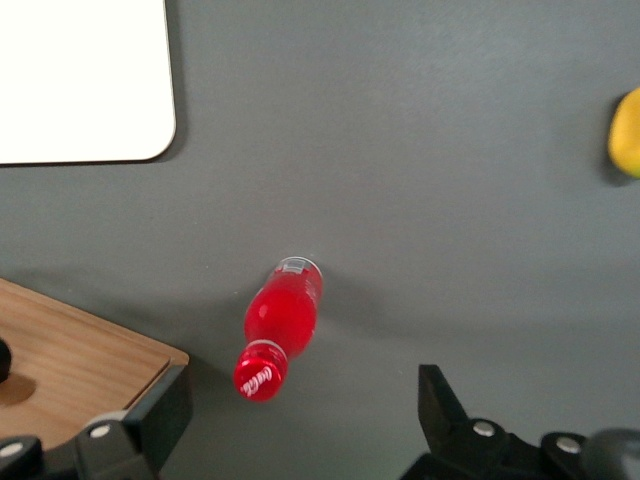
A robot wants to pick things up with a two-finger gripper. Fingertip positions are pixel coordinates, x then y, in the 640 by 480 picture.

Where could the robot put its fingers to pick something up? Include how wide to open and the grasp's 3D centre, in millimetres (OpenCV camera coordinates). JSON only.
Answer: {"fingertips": [[227, 342], [306, 367]], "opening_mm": 51, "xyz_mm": [-35, 70, 236]}

